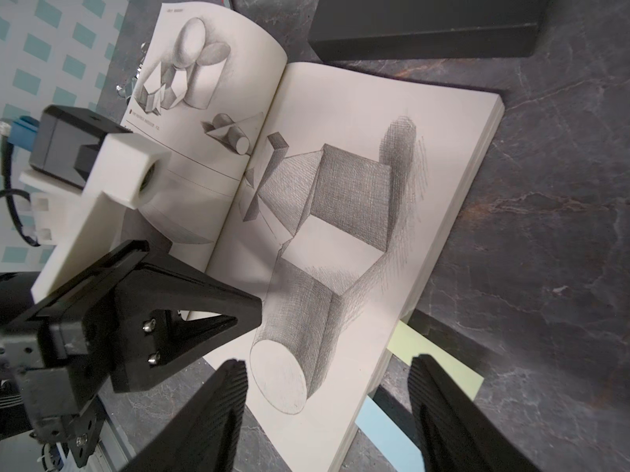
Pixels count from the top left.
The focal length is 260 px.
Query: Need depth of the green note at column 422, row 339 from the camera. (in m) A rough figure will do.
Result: 0.16 m
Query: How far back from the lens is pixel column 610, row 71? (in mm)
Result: 132 mm
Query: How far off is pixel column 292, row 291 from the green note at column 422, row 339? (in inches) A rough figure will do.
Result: 4 in
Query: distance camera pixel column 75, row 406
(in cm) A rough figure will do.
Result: 14 cm
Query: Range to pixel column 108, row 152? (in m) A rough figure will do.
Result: 0.13 m
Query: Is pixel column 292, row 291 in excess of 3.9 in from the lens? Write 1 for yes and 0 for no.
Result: 1
